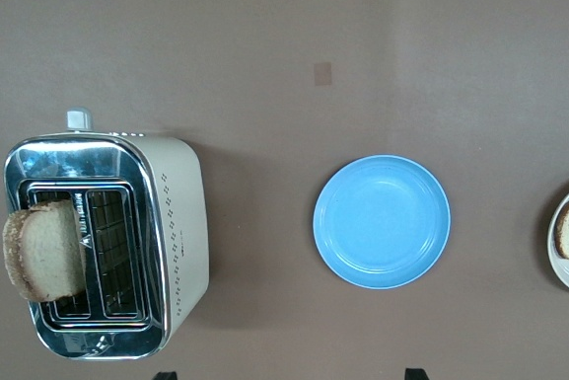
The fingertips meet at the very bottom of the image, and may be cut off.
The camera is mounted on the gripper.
### Along the approach axis only, how far from the fingertips to the blue plate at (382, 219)? Report lengths in meters. Digits only.
0.410

### In order to align with the blue plate, should the arm translate left or right?
right

### Ignoring left-right and up-down, how far ahead of the fingers along the tool axis is the toaster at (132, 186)? Report lengths in meters. Digits only.
0.225

### How far should I advance the hand so its fingertips are level with the bread at (44, 257)? Report lengths in meters. Digits only.
0.213

### Tell me whether the toaster is left or right of the end effector.
left

### In the left-right direction, how far is the bread at (44, 257) from the fingers? Report lengths in meters.
left: 0.261

